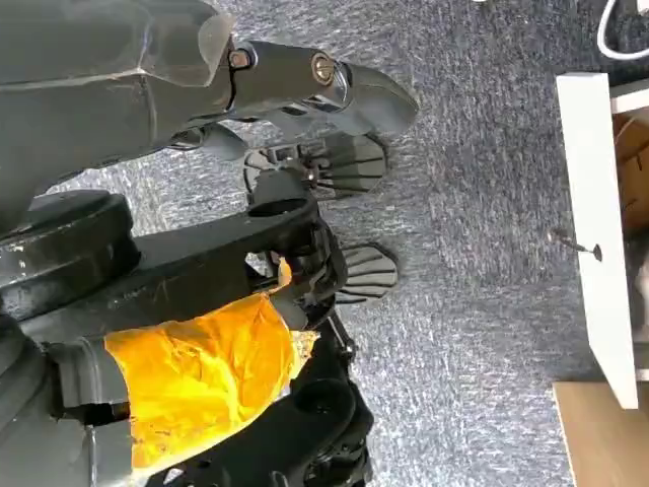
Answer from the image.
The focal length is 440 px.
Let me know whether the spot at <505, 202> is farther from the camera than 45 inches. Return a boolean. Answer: False
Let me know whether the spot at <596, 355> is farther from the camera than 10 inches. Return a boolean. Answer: True
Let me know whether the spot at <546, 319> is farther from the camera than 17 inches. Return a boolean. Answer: True
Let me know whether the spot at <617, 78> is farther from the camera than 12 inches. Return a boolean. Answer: True
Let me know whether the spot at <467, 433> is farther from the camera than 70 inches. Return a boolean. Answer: False
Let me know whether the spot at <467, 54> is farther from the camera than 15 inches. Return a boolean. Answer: True
